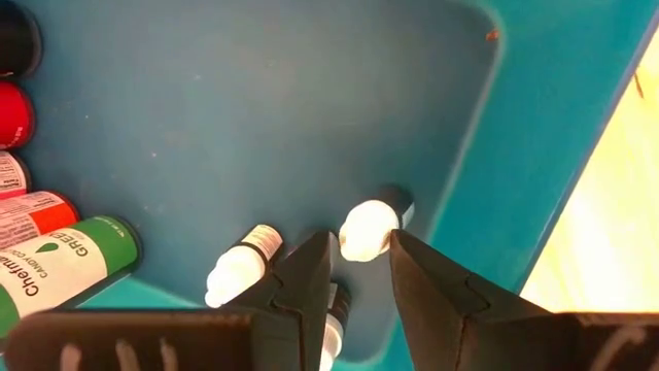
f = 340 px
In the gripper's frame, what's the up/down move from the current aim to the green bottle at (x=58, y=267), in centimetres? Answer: down by 1.8
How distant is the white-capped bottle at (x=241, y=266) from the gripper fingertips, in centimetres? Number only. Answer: 4.7
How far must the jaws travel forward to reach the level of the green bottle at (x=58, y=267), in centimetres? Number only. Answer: 1.5
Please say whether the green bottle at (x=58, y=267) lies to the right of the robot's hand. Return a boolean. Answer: false
